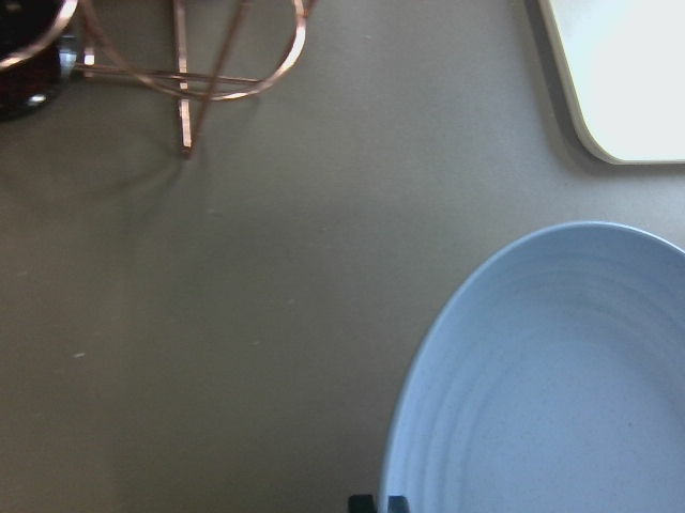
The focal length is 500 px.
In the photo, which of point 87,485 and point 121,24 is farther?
point 121,24

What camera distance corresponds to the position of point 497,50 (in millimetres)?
354

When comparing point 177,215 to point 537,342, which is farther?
point 177,215

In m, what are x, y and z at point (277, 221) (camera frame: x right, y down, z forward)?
(-0.033, -0.019, 0.255)

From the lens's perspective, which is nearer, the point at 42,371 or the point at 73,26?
the point at 42,371

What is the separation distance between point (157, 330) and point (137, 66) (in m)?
0.130

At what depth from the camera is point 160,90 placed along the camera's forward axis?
245 mm

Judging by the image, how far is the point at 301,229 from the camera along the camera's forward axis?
260 mm

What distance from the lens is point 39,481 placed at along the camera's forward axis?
190mm

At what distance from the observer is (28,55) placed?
17.5 centimetres

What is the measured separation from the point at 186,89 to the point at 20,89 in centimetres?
7.4

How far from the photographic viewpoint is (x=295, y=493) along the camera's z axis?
0.745ft

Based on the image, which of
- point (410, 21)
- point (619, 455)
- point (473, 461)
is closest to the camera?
point (473, 461)

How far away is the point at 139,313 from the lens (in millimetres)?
219

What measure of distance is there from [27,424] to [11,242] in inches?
2.92

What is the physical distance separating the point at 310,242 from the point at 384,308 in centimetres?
5.4

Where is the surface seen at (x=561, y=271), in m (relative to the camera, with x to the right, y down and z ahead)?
(0.093, 0.005, 0.211)

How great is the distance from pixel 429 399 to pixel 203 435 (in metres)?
0.101

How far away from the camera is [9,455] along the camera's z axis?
7.40 inches

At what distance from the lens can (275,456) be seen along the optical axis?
8.95 inches

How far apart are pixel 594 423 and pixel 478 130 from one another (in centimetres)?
19.3

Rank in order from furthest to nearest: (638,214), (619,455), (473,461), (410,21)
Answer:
(638,214) > (410,21) > (619,455) > (473,461)

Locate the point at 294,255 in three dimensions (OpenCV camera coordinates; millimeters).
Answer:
(-25, -2, 255)
